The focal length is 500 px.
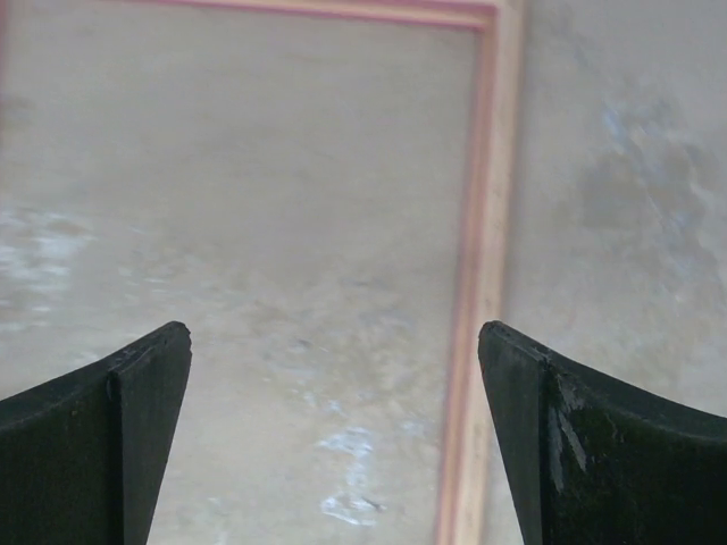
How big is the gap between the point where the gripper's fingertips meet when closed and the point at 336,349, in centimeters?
14.7

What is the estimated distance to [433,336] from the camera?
0.296 meters

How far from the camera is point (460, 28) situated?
0.305 m

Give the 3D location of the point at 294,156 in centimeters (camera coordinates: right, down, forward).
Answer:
(-4.2, -7.0, 29.7)

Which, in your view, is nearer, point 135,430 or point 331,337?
point 135,430

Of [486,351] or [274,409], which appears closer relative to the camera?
[486,351]

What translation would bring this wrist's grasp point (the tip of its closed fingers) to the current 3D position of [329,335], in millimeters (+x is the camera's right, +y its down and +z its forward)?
(-11, 20, 144)

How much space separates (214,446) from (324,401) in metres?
0.071

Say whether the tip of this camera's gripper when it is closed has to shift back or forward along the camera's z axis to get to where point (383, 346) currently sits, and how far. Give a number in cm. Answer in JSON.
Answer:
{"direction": "forward", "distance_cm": 14.6}

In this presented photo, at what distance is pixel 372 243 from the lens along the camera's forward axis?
29.7cm

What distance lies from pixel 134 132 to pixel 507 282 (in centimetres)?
24.2

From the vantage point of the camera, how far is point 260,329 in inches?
11.47

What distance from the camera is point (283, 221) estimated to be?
29.5 cm

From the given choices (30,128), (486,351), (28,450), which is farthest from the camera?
(30,128)

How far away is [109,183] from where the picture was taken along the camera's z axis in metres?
0.291

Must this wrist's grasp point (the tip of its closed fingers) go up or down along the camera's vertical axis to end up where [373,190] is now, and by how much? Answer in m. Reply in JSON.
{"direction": "up", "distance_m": 0.067}

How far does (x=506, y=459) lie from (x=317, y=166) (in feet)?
0.698

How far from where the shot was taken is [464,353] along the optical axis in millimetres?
297

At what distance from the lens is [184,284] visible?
0.290 m

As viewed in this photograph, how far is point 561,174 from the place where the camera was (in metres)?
0.305

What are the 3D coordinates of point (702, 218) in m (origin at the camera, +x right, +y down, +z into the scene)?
(0.206, -0.033, 0.308)

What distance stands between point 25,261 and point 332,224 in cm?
18.7

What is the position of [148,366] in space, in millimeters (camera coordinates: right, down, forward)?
(-51, 22, 113)

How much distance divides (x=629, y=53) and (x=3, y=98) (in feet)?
1.260

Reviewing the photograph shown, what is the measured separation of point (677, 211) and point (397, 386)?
201mm

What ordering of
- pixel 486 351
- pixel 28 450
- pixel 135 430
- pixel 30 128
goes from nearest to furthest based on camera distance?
pixel 28 450 < pixel 135 430 < pixel 486 351 < pixel 30 128

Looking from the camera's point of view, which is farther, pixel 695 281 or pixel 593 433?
pixel 695 281
